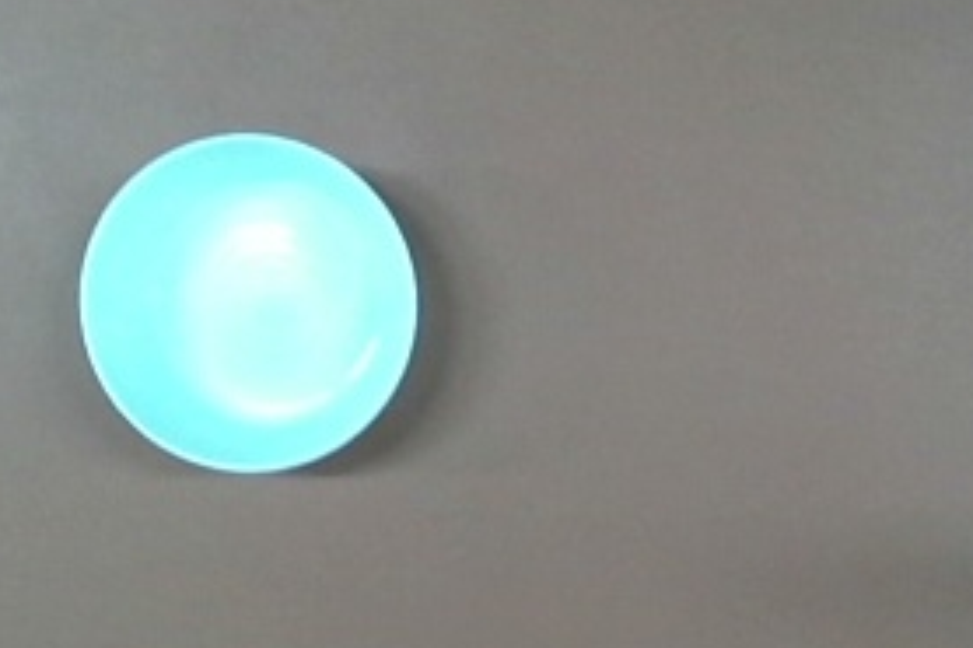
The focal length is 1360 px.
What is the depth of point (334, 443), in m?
0.501
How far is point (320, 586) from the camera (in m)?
0.527
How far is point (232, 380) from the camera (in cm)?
51.6
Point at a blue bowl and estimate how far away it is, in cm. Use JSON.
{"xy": [246, 278], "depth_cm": 51.4}
